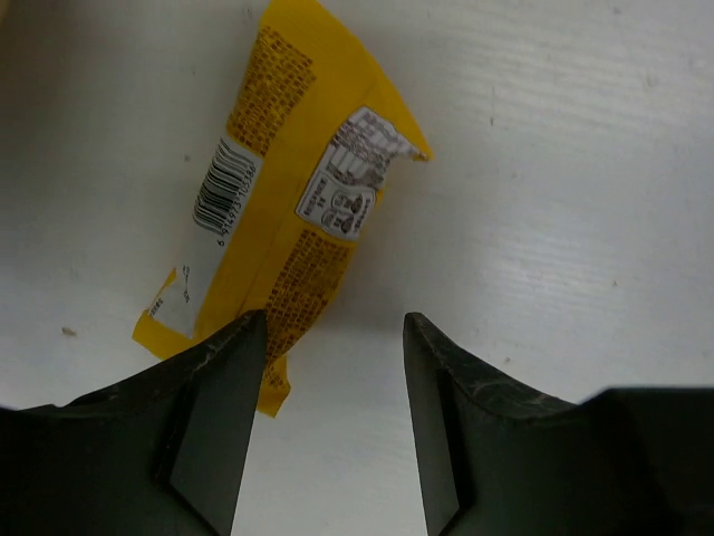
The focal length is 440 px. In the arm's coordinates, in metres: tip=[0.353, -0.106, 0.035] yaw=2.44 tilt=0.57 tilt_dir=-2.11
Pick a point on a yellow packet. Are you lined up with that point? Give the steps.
Yellow packet: at (292, 211)
Where the gripper would land: (340, 301)
Offset right in the picture ≈ -0.010 m
Offset up in the picture ≈ 0.038 m
Picture right, in the arm's axes = (cos(yaw), sin(yaw)) = (cos(2.44), sin(2.44)) = (-0.764, 0.645)
Picture up, in the arm's axes = (-sin(yaw), cos(yaw)) = (-0.645, -0.764)
Move = offset right * picture right + offset up * picture up = -0.010 * (-0.764, 0.645) + 0.038 * (-0.645, -0.764) = (-0.017, -0.035) m
Target = tip + move = (0.353, -0.106) + (-0.017, -0.035) = (0.336, -0.141) m
Distance to move = sqrt((-0.017)^2 + (-0.035)^2) = 0.039 m
Lined up (within 0.02 m)? 0.039 >= 0.02, so no
